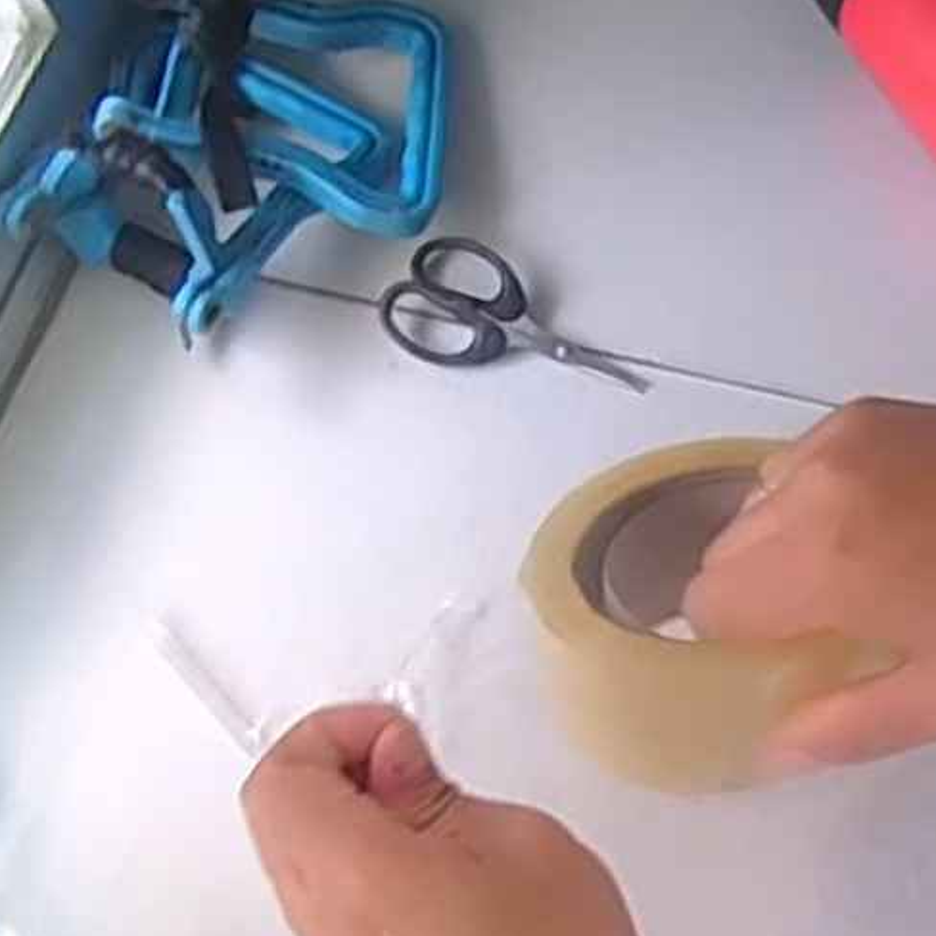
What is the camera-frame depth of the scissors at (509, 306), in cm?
55.4
